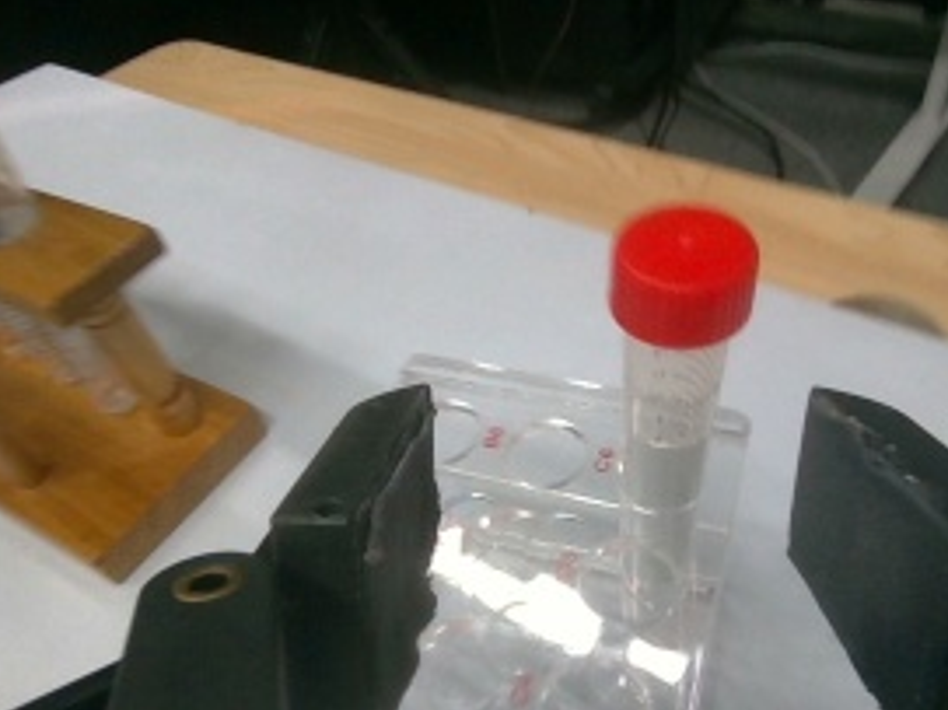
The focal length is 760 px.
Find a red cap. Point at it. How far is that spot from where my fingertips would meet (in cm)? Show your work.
Where the fingertips would meet: at (600, 462), depth: about 11.2 cm
Red cap: at (683, 278), depth: about 10.2 cm
Ahead = object depth - fingertip depth = 10.2 - 11.2 = -1.0 cm
Right of the fingertips: about 1.0 cm
Down from the fingertips: about -2.6 cm
Total distance = sqrt(ahead^2 + right^2 + down^2) = sqrt((-1.0)^2 + 1.0^2 + (-2.6)^2) = 3.0 cm
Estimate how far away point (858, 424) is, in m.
0.09
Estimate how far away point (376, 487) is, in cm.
7.6
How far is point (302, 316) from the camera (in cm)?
30.6
